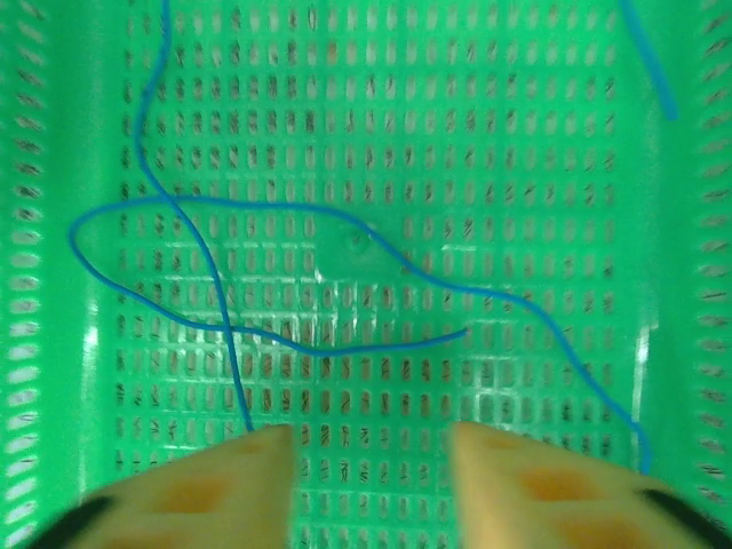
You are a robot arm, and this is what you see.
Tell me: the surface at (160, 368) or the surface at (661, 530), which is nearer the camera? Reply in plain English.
Pretty sure it's the surface at (661, 530).
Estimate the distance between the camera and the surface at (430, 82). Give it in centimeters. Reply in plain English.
I'd say 14.9 cm.
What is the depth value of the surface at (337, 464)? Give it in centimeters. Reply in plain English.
I'd say 15.0 cm.
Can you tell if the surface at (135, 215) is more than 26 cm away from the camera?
No.
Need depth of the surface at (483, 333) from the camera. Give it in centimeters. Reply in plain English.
Its depth is about 14.7 cm.
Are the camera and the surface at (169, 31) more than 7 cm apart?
Yes.
